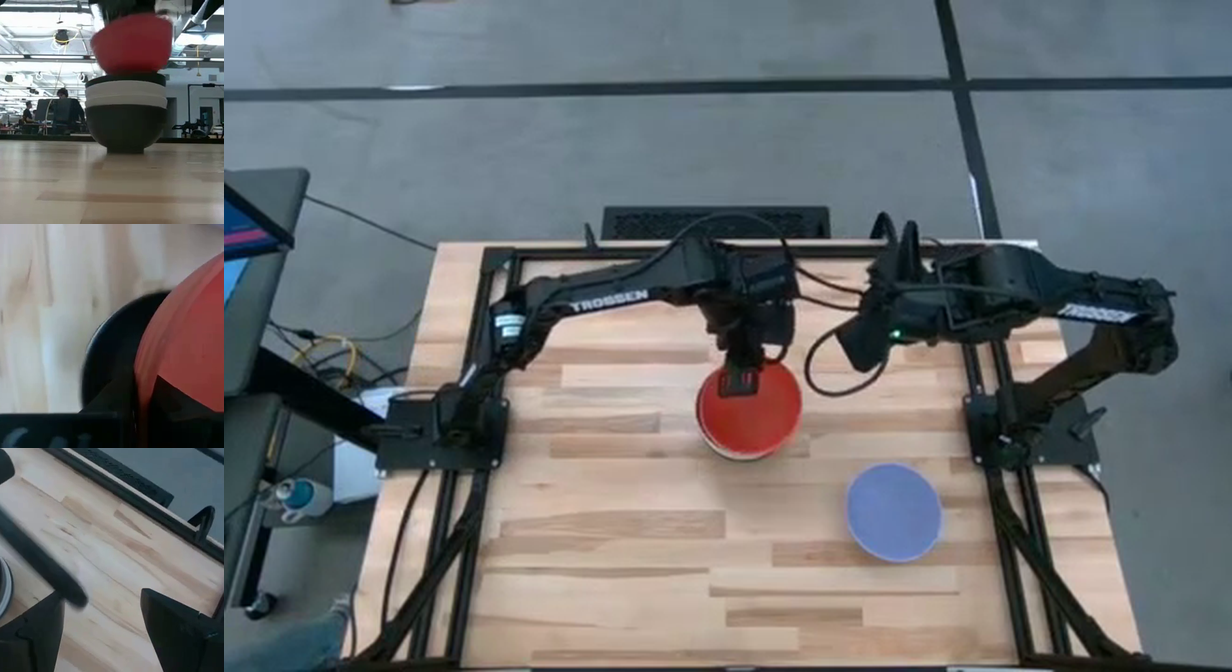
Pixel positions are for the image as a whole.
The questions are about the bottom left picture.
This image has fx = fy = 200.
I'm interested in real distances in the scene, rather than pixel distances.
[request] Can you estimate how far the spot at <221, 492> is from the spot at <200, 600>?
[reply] Around 1.50 m, point to point.
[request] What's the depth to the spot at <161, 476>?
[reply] The camera is 1.60 m from the spot at <161, 476>.
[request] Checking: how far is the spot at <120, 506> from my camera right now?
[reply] The depth is 0.48 m.
